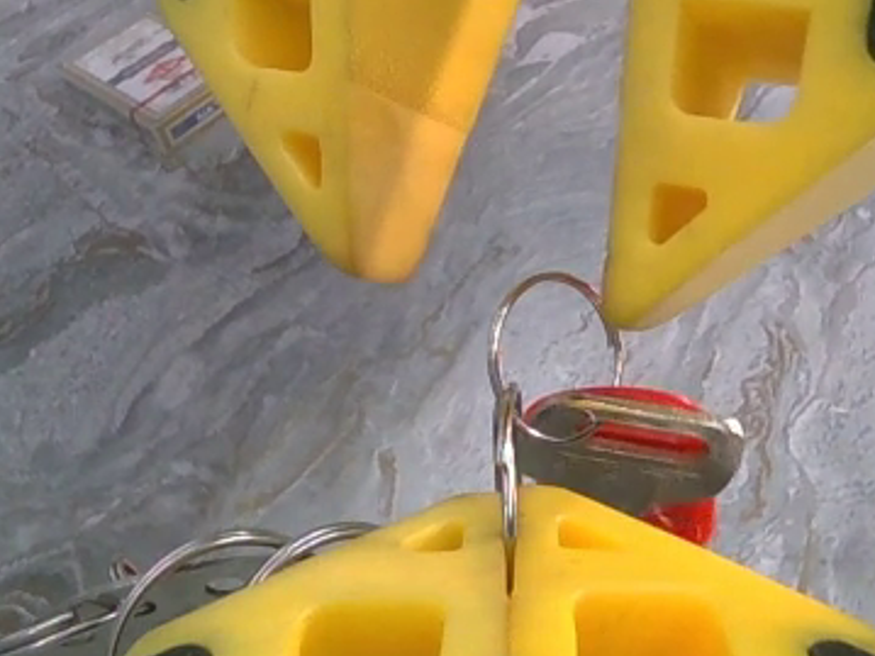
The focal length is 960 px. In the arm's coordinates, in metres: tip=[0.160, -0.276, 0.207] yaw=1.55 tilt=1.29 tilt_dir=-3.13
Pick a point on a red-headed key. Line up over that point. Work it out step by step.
Red-headed key: at (637, 454)
Spot straight below the gripper: below the image
Error right in the image ≈ 0.014 m
Error up in the image ≈ 0.013 m
Image right, in the arm's axes = (cos(yaw), sin(yaw)) = (cos(1.55), sin(1.55)) = (0.021, 1.000)
Image up, in the arm's axes = (-sin(yaw), cos(yaw)) = (-1.000, 0.021)
Move = error right · image right + error up · image up = 0.014 · (0.021, 1.000) + 0.013 · (-1.000, 0.021) = (-0.013, 0.014) m
Goal = tip + move = (0.160, -0.276) + (-0.013, 0.014) = (0.147, -0.262) m
Distance to move = √((-0.013)² + 0.014²) = 0.019 m
Lined up already (within 0.02 m)? 0.019 < 0.02, so yes
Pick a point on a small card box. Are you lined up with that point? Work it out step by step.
Small card box: at (149, 84)
Spot straight below the gripper: below the image
Error right in the image ≈ -0.186 m
Error up in the image ≈ 0.322 m
Image right, in the arm's axes = (cos(yaw), sin(yaw)) = (cos(1.55), sin(1.55)) = (0.021, 1.000)
Image up, in the arm's axes = (-sin(yaw), cos(yaw)) = (-1.000, 0.021)
Move = error right · image right + error up · image up = -0.186 · (0.021, 1.000) + 0.322 · (-1.000, 0.021) = (-0.326, -0.179) m
Goal = tip + move = (0.160, -0.276) + (-0.326, -0.179) = (-0.166, -0.455) m
Distance to move = √((-0.326)² + (-0.179)²) = 0.372 m
Lined up (within 0.02 m)? 0.372 ≥ 0.02, so no
